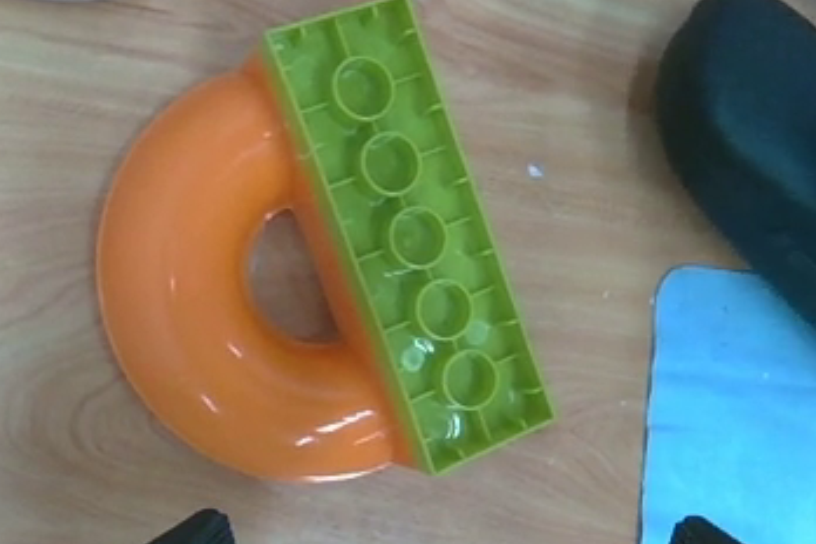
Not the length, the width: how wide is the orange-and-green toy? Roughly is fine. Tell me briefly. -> Around 0.08 m across.
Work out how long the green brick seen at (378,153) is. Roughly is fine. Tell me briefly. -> Around 0.10 m, longest side.
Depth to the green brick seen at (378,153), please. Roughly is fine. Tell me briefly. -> Depth: 0.21 m.
